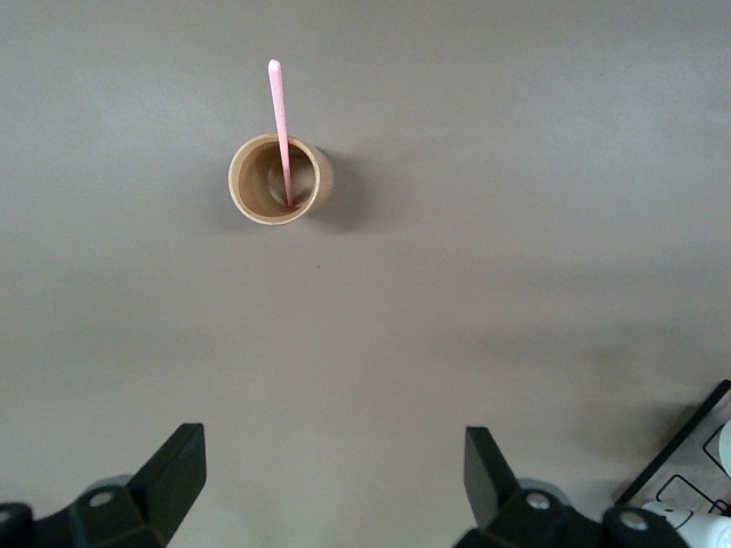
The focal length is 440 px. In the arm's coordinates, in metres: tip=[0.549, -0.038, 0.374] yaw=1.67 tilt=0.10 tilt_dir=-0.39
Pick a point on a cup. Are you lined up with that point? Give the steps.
Cup: at (255, 171)
Going straight down, the gripper lands at: (370, 261)
Offset right in the picture: about -0.114 m
Offset up in the picture: about 0.108 m
Picture right, in the arm's axes = (cos(yaw), sin(yaw)) = (cos(1.67), sin(1.67)) = (-0.099, 0.995)
Picture up, in the arm's axes = (-sin(yaw), cos(yaw)) = (-0.995, -0.099)
Move = offset right * picture right + offset up * picture up = -0.114 * (-0.099, 0.995) + 0.108 * (-0.995, -0.099) = (-0.096, -0.124) m
Goal = tip + move = (0.549, -0.038) + (-0.096, -0.124) = (0.453, -0.162) m
Length of the move = sqrt((-0.096)^2 + (-0.124)^2) = 0.157 m
Lined up (within 0.02 m)? 0.157 >= 0.02, so no
